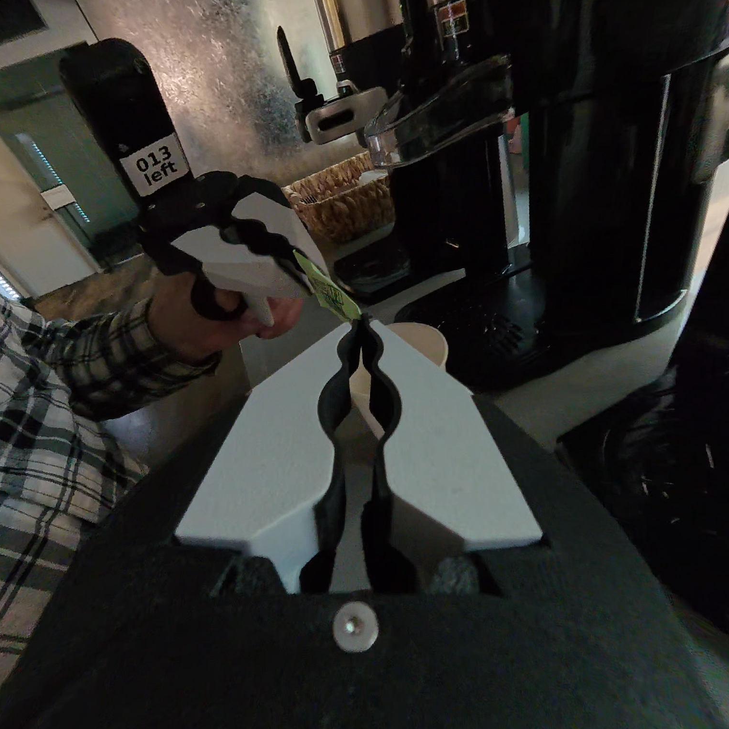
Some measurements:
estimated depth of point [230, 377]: 61 in
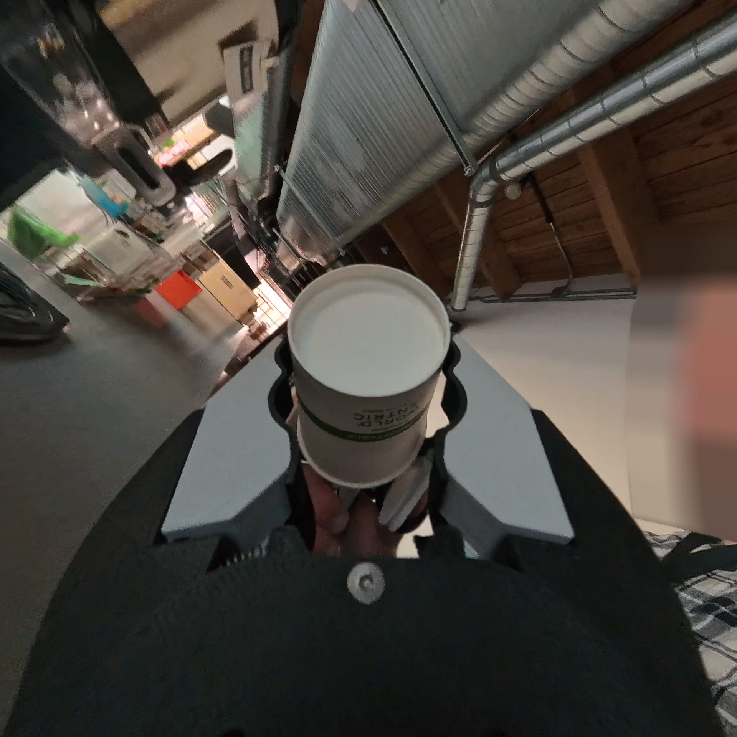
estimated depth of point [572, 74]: 41 in
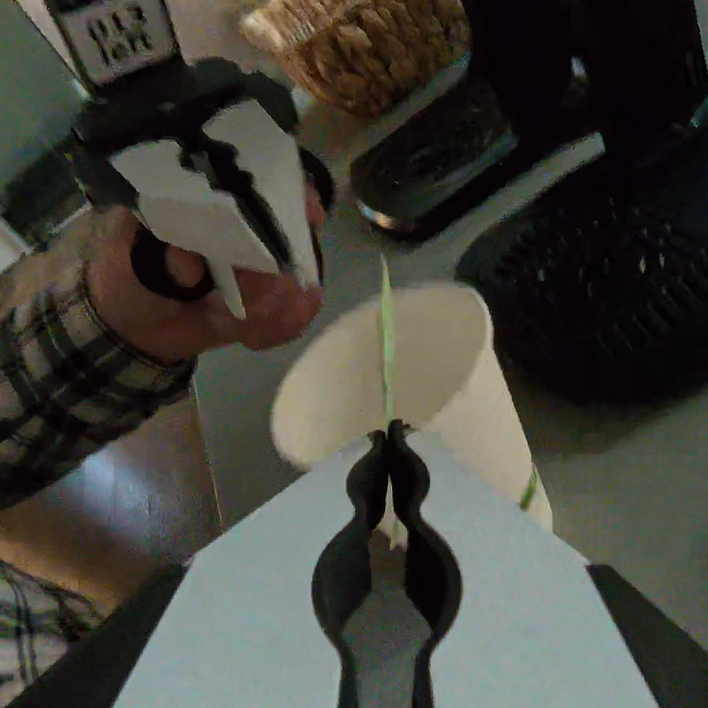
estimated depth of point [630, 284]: 14 in
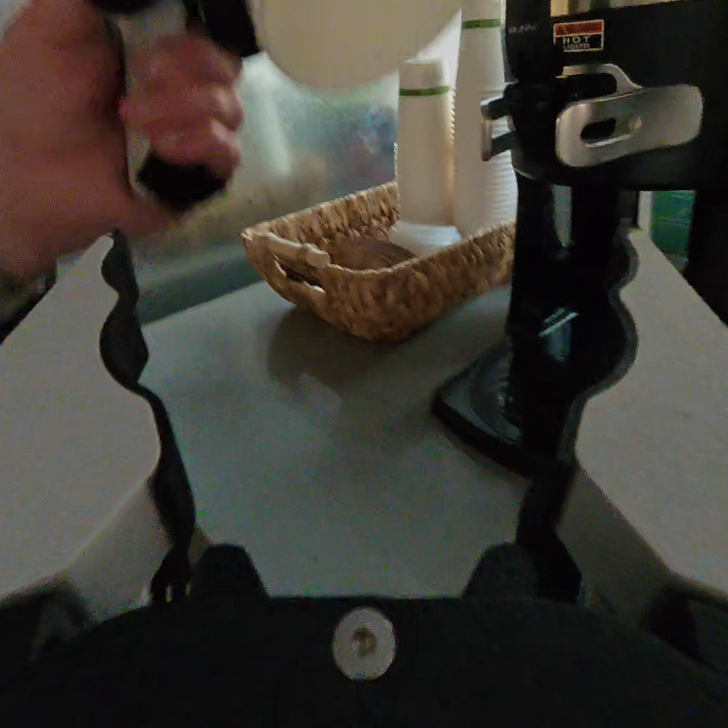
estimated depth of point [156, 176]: 9 in
